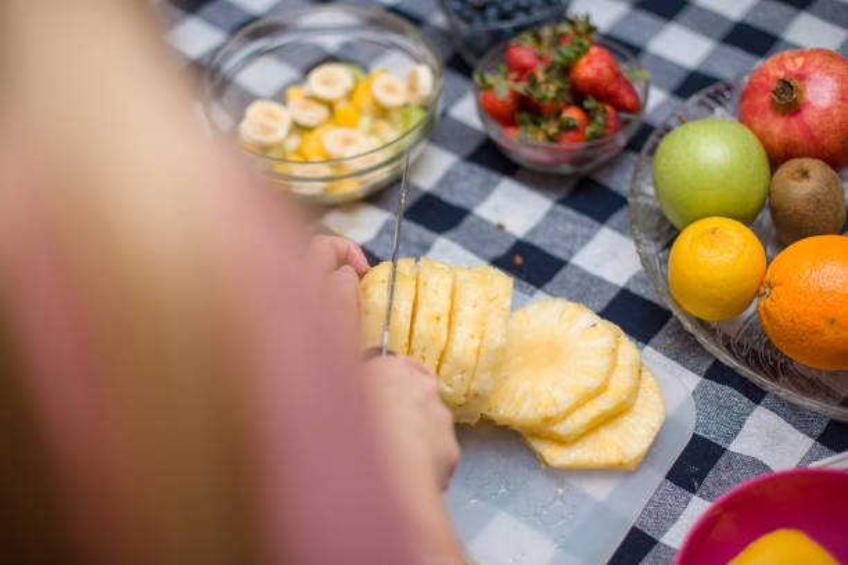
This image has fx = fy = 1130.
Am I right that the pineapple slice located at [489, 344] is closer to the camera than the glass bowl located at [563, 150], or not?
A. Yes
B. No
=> A
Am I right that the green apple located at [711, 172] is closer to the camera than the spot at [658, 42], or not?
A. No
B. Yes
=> B
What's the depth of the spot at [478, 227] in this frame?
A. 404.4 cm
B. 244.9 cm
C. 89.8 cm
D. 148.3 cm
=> C
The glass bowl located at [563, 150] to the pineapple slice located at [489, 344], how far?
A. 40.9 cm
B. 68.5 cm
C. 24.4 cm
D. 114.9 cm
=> C
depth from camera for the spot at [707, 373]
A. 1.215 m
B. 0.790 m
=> B
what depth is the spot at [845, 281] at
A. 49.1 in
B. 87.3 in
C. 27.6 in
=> C
